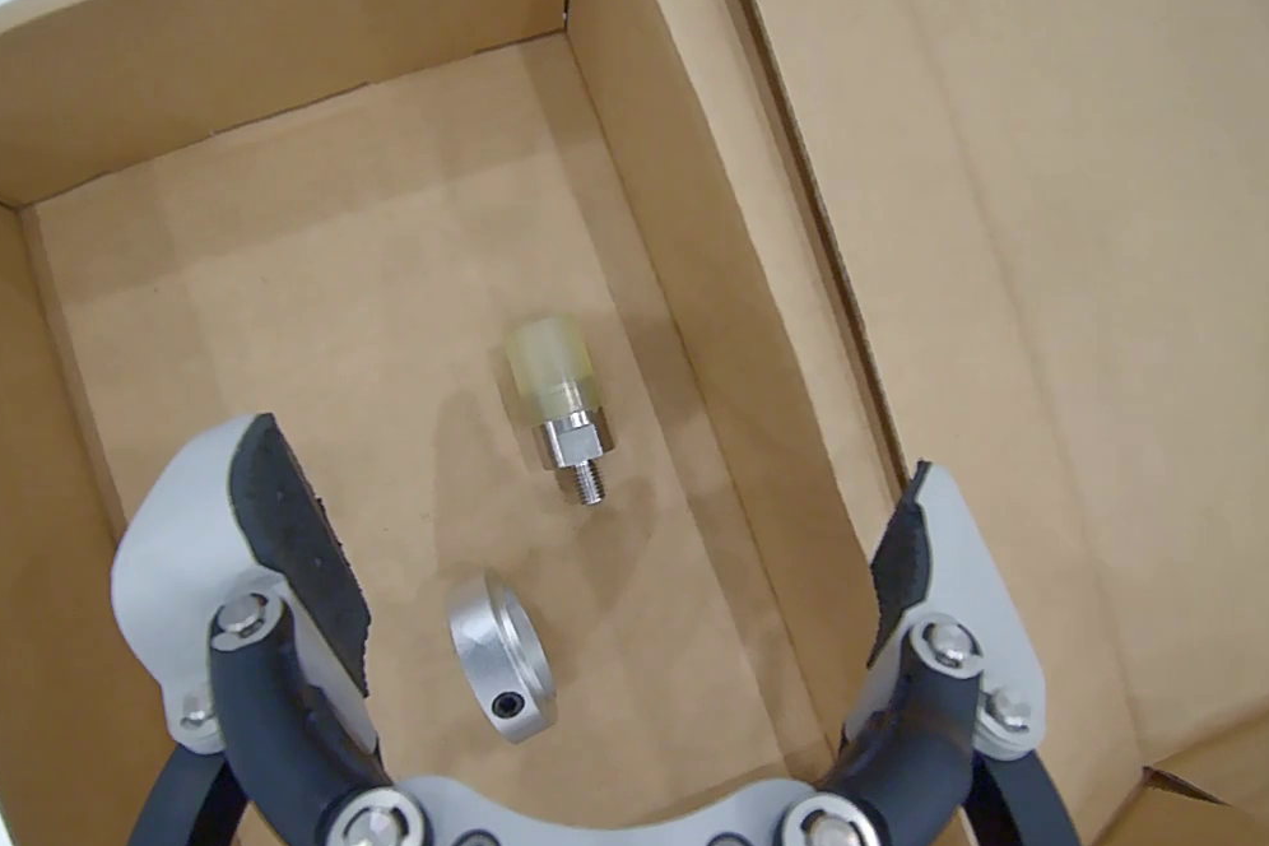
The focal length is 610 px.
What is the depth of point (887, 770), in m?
0.066
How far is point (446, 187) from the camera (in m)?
0.209
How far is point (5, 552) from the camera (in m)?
0.155
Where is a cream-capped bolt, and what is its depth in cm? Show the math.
Pixel: (547, 352)
Edges: (536, 320), (597, 504)
Span in pixels = √((597 - 536)² + (504 - 320)²) = 194 px
Physical span ≈ 6.2 cm
Distance from the camera = focal length · physical span / span in pixels = 610 · 6.2 / 194 = 19.5 cm
